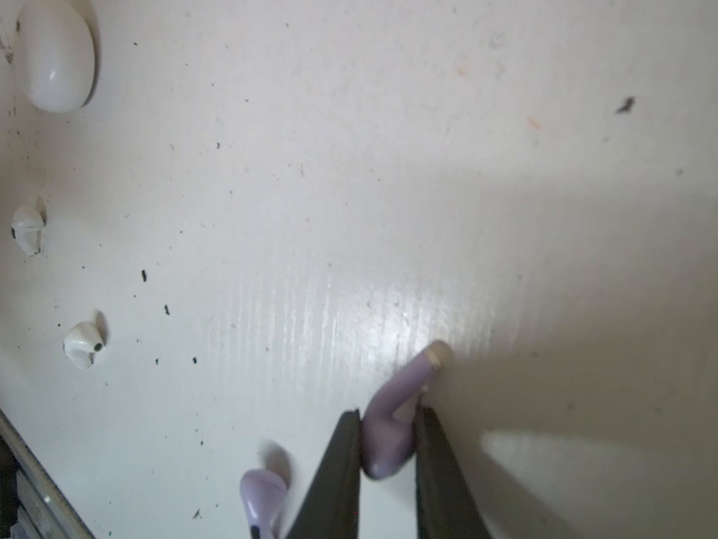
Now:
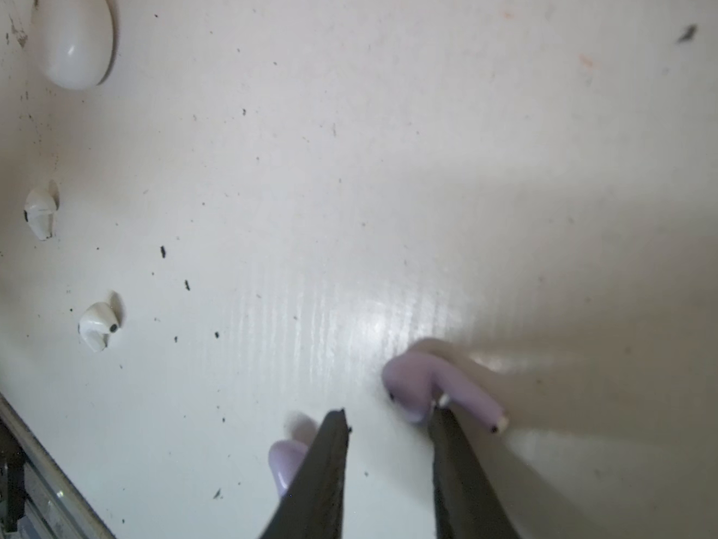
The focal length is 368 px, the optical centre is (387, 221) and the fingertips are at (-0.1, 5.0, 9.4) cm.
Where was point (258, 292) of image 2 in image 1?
[233, 322]
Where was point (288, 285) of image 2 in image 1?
[260, 317]
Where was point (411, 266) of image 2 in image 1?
[374, 310]
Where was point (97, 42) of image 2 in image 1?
[78, 67]
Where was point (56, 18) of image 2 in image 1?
[37, 44]
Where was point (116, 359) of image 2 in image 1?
[102, 376]
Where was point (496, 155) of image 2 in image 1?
[452, 207]
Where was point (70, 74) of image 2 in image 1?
[52, 98]
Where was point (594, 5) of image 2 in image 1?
[540, 69]
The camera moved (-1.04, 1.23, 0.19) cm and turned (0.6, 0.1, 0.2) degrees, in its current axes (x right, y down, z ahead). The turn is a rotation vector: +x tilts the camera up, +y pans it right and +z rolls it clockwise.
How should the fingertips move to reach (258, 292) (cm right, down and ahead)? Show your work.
Match in image 1: (233, 322)
Lens distortion: small
Corrected for the turn = (233, 322) rotated by (-0.6, -0.1, -0.2) degrees = (232, 327)
Parallax in y = 327 − 292 = 35 px
Pixels from centre = 327 − 221 = 106 px
Depth = (focal length × move down − pixels from centre × move ahead) / parallax = (368 × 1.23 − 106 × 0.19) / 35 = (452.64 − 20.14) / 35 = 432.5 / 35 = 12.4 cm
Right of the camera = (x − centre x) × depth / focal length = (258 − 387) × 12.4 / 368 = -4.3 cm
Down from the camera = (y − centre y) × depth / focal length = (292 − 221) × 12.4 / 368 = 2.4 cm
From the fingertips = (right, down, depth) − fingertips = (-4.3, 2.4, 12.4) − (-0.1, 5.0, 9.4) = (-4.2, -2.6, 3.0) cm
Would the fingertips close on that exact spot? no
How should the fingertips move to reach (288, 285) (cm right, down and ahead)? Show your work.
Match in image 1: (260, 317)
Lens distortion: small
Corrected for the turn = (260, 317) rotated by (-0.6, -0.1, -0.2) degrees = (259, 322)
Parallax in y = 322 − 285 = 37 px
Pixels from centre = 322 − 221 = 101 px
Depth = (focal length × move down − pixels from centre × move ahead) / parallax = (368 × 1.23 − 101 × 0.19) / 37 = (452.64 − 19.19) / 37 = 433.45 / 37 = 11.7 cm
Right of the camera = (x − centre x) × depth / focal length = (288 − 387) × 11.7 / 368 = -3.1 cm
Down from the camera = (y − centre y) × depth / focal length = (285 − 221) × 11.7 / 368 = 2.0 cm
From the fingertips = (right, down, depth) − fingertips = (-3.1, 2.0, 11.7) − (-0.1, 5.0, 9.4) = (-3.0, -3.0, 2.3) cm
Would the fingertips close on that exact spot? no
